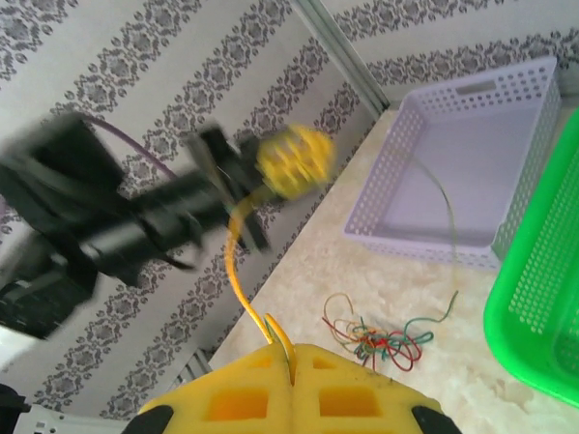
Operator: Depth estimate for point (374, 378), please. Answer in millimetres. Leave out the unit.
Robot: 72
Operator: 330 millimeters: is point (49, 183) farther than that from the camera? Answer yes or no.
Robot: No
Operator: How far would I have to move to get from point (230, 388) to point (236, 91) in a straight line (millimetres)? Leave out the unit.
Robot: 765
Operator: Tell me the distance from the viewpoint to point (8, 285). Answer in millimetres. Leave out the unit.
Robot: 265
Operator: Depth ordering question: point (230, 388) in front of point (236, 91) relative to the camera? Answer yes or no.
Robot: Yes
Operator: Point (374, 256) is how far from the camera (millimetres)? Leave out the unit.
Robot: 669
